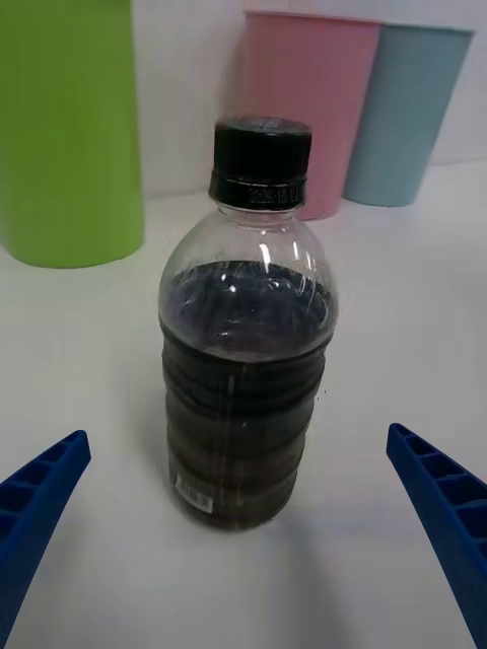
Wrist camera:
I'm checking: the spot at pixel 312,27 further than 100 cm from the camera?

No.

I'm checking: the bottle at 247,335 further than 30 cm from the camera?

No.

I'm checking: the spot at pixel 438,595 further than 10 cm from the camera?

Yes.

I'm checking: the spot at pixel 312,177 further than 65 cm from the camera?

No.

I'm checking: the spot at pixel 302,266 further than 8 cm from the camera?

Yes.

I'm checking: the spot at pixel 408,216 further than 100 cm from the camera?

No.

